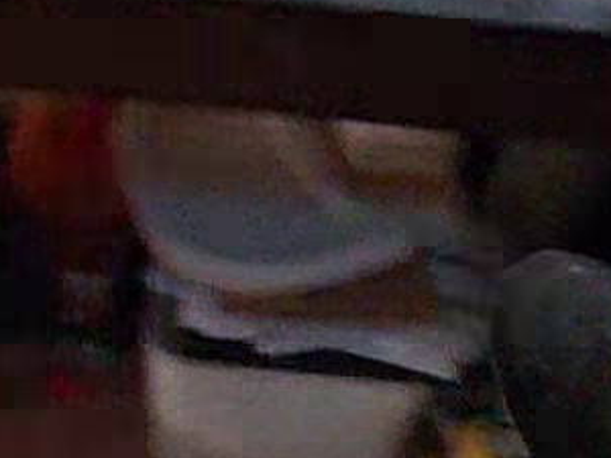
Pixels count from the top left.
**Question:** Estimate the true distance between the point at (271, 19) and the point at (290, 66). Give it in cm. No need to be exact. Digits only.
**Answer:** 3

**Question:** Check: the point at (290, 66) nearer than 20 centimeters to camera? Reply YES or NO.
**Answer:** NO

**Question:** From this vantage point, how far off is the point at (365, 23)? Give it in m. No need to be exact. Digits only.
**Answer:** 0.41

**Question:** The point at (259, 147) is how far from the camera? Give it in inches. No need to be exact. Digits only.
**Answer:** 39

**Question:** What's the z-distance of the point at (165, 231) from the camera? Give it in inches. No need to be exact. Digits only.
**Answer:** 34

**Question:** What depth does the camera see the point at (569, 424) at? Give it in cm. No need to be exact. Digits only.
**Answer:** 9

